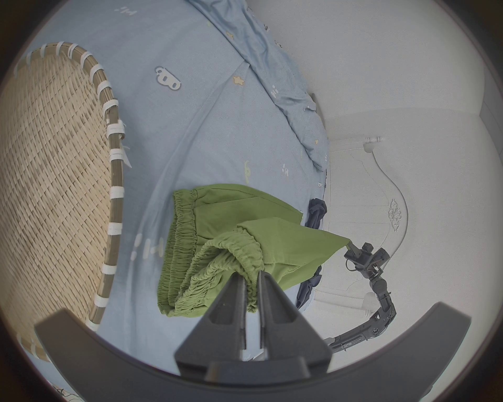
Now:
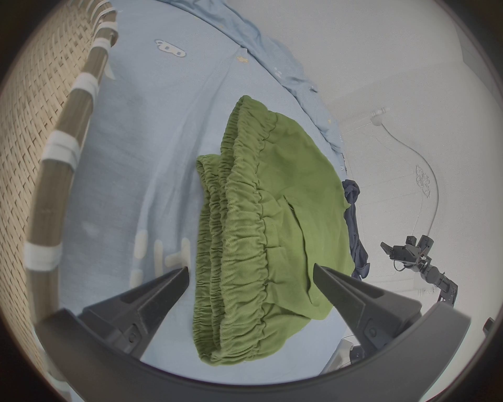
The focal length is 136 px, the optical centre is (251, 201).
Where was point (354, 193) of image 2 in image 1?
[320, 211]
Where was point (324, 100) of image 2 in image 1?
[325, 114]
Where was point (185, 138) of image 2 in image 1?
[168, 177]
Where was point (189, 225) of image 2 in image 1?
[164, 231]
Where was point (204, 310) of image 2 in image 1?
[166, 277]
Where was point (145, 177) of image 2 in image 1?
[142, 204]
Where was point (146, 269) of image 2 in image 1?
[139, 252]
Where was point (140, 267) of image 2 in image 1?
[136, 251]
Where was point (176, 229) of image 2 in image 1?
[157, 234]
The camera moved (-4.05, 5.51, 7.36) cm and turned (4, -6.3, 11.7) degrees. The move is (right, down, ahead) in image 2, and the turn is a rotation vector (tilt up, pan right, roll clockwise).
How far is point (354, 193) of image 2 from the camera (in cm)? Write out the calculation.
Same point in image 1: (320, 211)
Lens distortion: too large to triangulate
Estimated depth ≈ 54.9 cm
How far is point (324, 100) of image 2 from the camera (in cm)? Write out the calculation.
Same point in image 1: (325, 114)
Lens distortion: too large to triangulate
Estimated depth ≈ 126.0 cm
